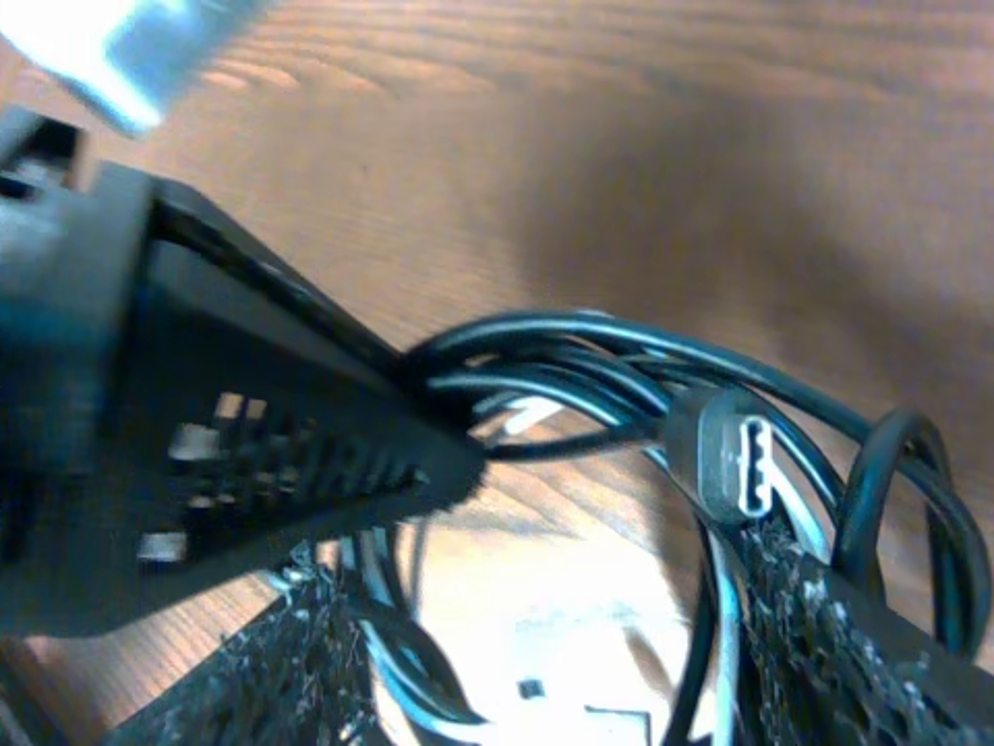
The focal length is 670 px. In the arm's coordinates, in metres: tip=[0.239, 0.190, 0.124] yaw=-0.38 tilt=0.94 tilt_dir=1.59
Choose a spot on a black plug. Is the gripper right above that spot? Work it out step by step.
Black plug: pixel (740, 461)
Spot straight below the gripper: (737, 641)
Offset right in the image ≈ 0.030 m
Offset up in the image ≈ 0.022 m
Image right, in the arm's axes = (cos(yaw), sin(yaw)) = (cos(-0.38), sin(-0.38)) = (0.929, -0.371)
Image up, in the arm's axes = (-sin(yaw), cos(yaw)) = (0.371, 0.929)
Move = offset right * image right + offset up * image up = 0.030 * (0.929, -0.371) + 0.022 * (0.371, 0.929) = (0.036, 0.009) m
Target = tip + move = (0.239, 0.190) + (0.036, 0.009) = (0.275, 0.199) m
Length of the move = sqrt(0.036^2 + 0.009^2) = 0.037 m
Lined up (within 0.02 m)? 0.037 >= 0.02, so no
